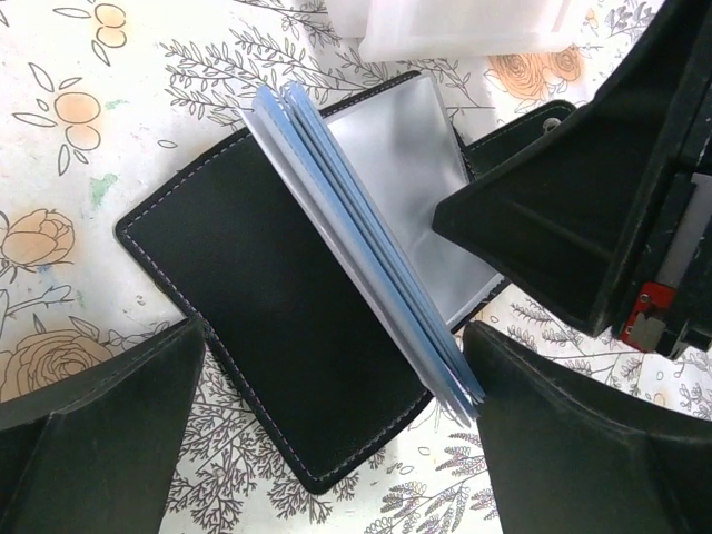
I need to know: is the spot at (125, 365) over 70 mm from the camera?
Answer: Yes.
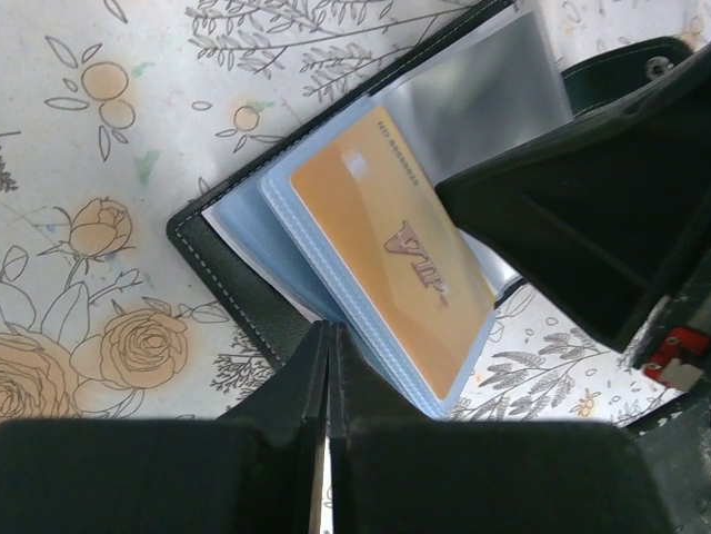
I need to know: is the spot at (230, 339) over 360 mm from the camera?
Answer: No.
